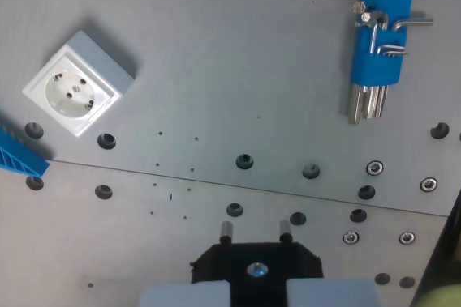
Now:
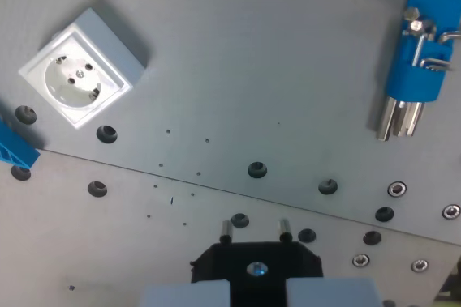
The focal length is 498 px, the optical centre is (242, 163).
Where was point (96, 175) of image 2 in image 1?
[102, 179]
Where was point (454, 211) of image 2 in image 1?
[431, 183]
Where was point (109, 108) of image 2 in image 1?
[104, 117]
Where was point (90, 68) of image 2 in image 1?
[84, 82]
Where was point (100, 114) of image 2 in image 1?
[96, 123]
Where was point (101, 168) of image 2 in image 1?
[104, 173]
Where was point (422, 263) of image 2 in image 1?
[409, 236]
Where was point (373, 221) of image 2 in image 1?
[357, 200]
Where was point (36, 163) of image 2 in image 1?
[47, 172]
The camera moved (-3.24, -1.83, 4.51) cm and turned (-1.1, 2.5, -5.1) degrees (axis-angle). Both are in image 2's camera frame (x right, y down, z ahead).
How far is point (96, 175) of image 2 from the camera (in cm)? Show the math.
In image 1: (102, 179)
Lens distortion: small
With the camera's turn undone = (102, 179) rotated by (1.1, -2.5, 5.1) degrees = (78, 156)
Shift in y = 156 − 175 = -19 px
Pixels from centre = 156 − 163 = -7 px
Depth = (focal length × move down − pixels from centre × move ahead) ÷ shift = (498 × (-1.83) − (-7) × 4.51) ÷ (-19) = (-911.34 − (-31.57)) ÷ (-19) = -879.77 ÷ (-19) = 46.3 cm
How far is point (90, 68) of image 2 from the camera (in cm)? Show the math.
In image 1: (84, 82)
Lens distortion: small
With the camera's turn undone = (84, 82) rotated by (1.1, -2.5, 5.1) degrees = (68, 56)
Shift in x = 68 − 90 = -22 px
Pixels from centre = 68 − 242 = -174 px
Depth = (focal length × move right − pixels from centre × move ahead) ÷ shift = (498 × (-3.24) − (-174) × 4.51) ÷ (-22) = (-1613.52 − (-784.74)) ÷ (-22) = -828.78 ÷ (-22) = 37.7 cm
